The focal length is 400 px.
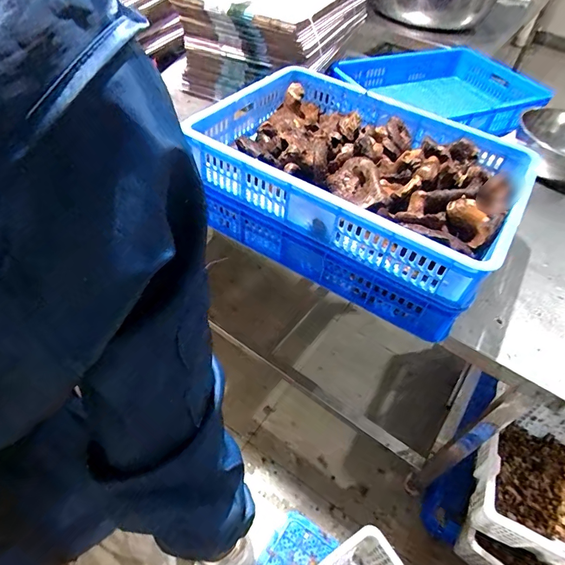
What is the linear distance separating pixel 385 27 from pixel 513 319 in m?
1.773

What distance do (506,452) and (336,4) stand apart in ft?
4.312

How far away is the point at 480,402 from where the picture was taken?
113.9cm

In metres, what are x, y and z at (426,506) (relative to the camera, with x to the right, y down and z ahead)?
(0.409, 0.636, 1.128)

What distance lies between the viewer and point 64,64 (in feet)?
0.463

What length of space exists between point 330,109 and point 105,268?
894mm

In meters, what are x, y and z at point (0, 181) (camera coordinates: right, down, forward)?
(-0.099, -0.036, 0.140)

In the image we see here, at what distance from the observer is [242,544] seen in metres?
0.435

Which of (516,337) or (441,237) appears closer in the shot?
(441,237)

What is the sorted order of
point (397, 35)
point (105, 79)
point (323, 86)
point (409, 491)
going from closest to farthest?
point (105, 79) → point (323, 86) → point (409, 491) → point (397, 35)

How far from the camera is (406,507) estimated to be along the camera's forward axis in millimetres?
1159

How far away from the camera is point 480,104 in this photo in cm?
153.0

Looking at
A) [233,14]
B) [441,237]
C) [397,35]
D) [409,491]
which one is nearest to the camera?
[441,237]

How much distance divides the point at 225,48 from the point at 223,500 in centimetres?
113.8

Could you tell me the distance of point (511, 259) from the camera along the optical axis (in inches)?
34.56

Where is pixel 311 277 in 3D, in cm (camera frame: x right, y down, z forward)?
(5.6, -1.0, 76.3)

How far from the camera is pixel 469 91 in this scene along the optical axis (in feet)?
5.005

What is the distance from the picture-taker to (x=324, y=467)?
4.098 feet

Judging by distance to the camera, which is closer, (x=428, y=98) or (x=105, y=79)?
(x=105, y=79)

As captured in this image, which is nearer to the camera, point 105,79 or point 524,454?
point 105,79

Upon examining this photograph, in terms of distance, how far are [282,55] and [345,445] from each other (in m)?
1.175

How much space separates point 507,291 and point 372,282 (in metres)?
0.322

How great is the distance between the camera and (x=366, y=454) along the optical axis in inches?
48.71
